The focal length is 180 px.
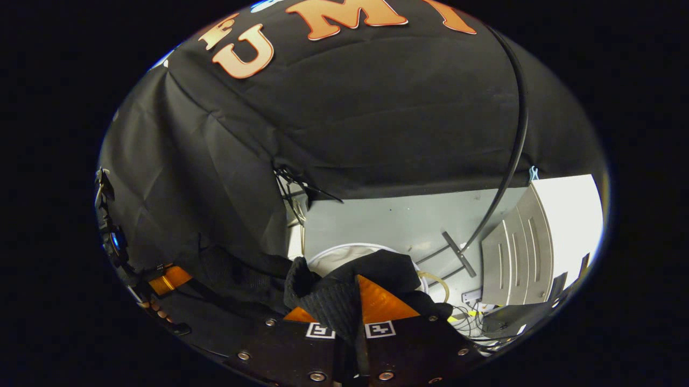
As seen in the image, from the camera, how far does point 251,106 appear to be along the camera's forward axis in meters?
0.629

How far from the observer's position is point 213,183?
0.759m

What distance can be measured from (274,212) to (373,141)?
0.823 metres

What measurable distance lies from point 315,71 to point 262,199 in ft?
2.869

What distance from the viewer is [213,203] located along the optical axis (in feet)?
2.514

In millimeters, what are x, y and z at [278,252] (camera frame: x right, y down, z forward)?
(-485, 449, 1100)

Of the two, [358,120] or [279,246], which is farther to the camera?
[279,246]

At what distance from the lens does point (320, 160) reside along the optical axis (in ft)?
3.110

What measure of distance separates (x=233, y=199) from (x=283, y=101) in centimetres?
68.3

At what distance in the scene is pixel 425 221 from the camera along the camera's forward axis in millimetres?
995

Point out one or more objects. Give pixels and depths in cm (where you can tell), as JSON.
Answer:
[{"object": "thin black cable", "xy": [517, 145]}, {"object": "laundry hamper", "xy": [350, 248], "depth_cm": 50.6}, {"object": "black garment", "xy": [329, 300]}, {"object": "grey metal stand", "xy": [517, 258]}]

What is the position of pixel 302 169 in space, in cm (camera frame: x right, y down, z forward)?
(-27.8, -19.8, 104.0)

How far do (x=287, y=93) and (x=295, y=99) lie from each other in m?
0.052

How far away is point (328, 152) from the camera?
88.8cm

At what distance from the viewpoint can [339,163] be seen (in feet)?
3.116

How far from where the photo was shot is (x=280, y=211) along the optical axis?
45.44 inches

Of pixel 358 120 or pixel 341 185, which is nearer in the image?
pixel 358 120

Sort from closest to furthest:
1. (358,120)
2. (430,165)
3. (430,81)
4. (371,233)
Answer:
(430,81) < (358,120) < (430,165) < (371,233)
